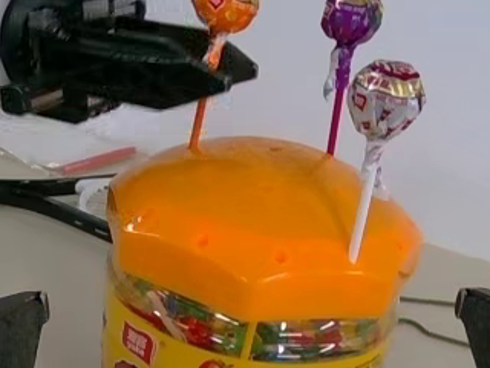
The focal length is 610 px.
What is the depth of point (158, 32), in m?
0.267
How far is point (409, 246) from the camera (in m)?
0.236
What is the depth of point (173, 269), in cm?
23.1
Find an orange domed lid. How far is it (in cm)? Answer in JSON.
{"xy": [238, 224], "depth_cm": 22.4}
